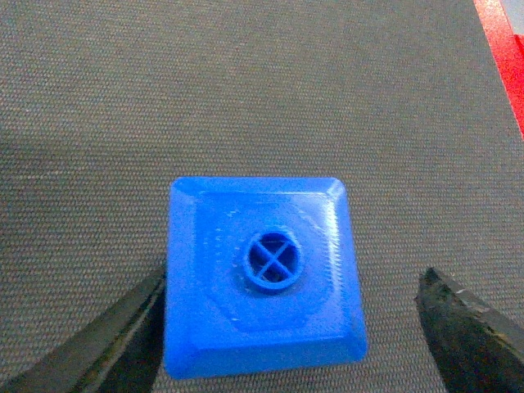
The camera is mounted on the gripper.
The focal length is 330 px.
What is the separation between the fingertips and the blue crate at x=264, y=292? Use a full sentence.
The distance from the fingertips to the blue crate at x=264, y=292 is 3.2cm.

